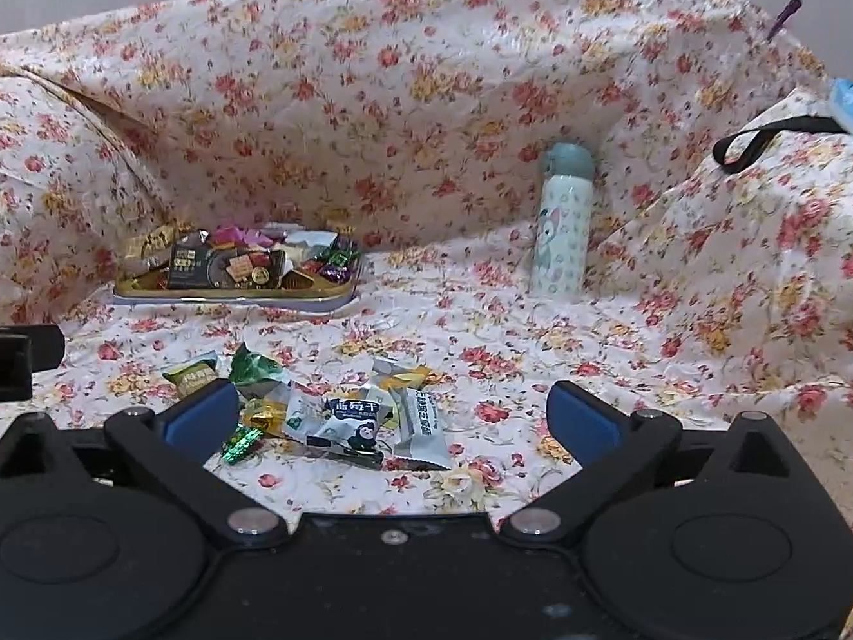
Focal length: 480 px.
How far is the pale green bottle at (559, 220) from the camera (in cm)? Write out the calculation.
Real size: about 6.5 cm
Edge pixels: (536, 218), (590, 224)
Size in pixels = sqrt((590 - 536)^2 + (224 - 218)^2) = 54 px
Distance = focal length * real size / size in pixels = 480 * 6.5 / 54 = 57.8 cm
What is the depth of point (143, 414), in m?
0.086
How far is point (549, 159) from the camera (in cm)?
55.1
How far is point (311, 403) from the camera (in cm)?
34.5
